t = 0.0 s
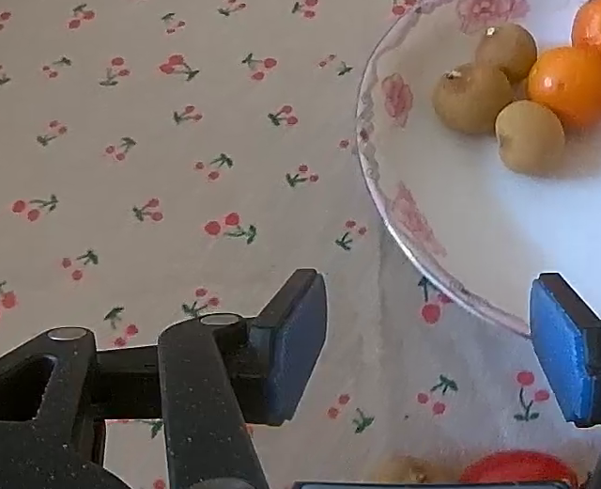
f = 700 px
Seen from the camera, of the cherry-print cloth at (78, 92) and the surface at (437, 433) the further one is the cherry-print cloth at (78, 92).
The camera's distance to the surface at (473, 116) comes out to 25.6cm.
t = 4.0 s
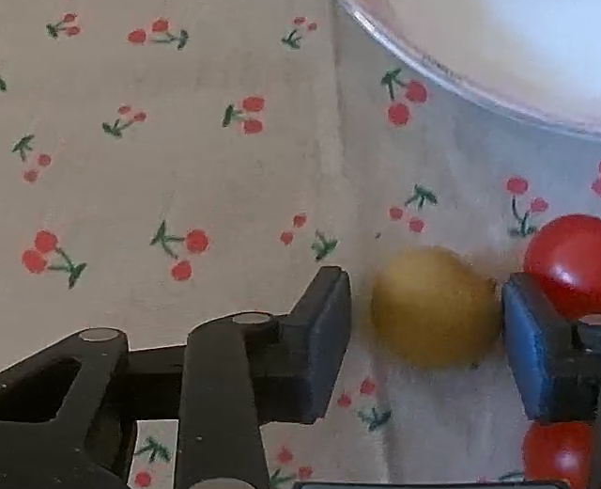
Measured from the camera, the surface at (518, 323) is 12.6cm away.
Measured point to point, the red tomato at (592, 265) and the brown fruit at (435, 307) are 3.6cm apart.
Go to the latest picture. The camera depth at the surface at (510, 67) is 19.4cm.
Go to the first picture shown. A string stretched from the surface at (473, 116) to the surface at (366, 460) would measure 13.1cm.
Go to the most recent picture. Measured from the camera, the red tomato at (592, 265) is 14.5cm away.
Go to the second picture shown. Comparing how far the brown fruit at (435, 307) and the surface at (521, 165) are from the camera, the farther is the surface at (521, 165).
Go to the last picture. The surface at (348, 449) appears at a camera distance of 16.8cm.
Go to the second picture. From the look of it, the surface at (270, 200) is 19.1cm from the camera.
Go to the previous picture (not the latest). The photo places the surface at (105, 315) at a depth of 24.8cm.
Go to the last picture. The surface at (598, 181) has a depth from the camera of 18.7cm.
